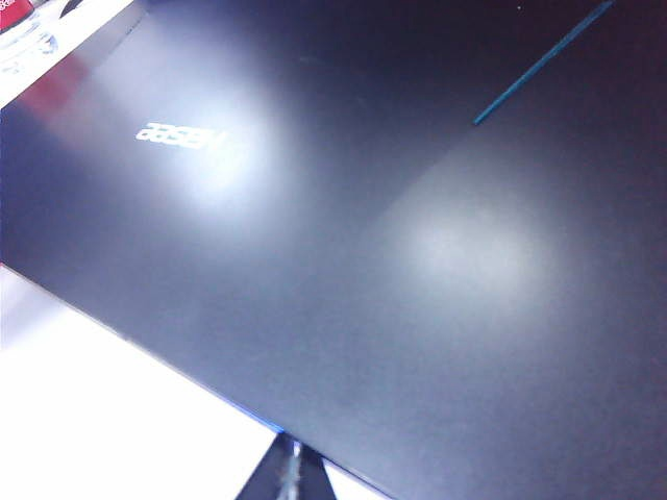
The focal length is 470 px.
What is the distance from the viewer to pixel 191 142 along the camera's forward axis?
17.3 cm

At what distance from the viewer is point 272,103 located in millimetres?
174

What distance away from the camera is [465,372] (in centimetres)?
9.1

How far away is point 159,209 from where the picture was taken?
153mm

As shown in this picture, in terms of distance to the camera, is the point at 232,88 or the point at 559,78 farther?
the point at 232,88

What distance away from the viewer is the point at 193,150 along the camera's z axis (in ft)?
0.555

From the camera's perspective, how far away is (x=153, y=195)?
0.159m

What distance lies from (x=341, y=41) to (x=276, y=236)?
0.330 ft

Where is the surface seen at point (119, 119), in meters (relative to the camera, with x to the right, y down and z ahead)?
(-0.093, -0.055, 0.201)

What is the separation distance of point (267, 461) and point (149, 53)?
0.217 m

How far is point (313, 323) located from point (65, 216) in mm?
112

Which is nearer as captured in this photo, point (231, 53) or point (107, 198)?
point (107, 198)

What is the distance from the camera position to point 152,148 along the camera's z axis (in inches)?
7.01

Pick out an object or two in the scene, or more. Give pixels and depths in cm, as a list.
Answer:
- lid (417, 260): 11.1 cm

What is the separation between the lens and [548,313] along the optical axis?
3.72 inches

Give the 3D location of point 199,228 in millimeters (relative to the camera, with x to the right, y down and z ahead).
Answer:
(-42, -6, 142)

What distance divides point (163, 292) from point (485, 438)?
8.9 centimetres

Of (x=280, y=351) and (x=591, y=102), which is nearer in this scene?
(x=280, y=351)
